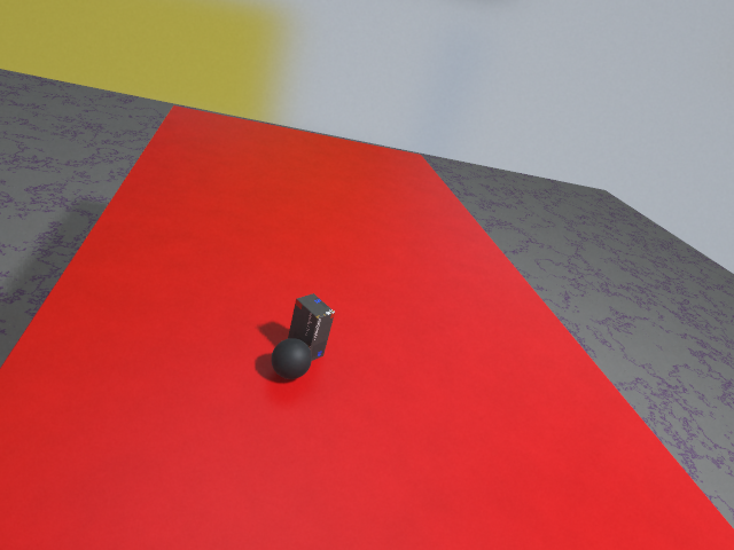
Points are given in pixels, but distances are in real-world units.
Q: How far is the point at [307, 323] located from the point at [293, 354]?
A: Around 5.8 centimetres
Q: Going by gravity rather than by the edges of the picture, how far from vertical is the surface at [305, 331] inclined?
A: Around 0°
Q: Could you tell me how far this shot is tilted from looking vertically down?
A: Around 60°
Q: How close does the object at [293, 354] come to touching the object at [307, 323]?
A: Around 0.7 centimetres
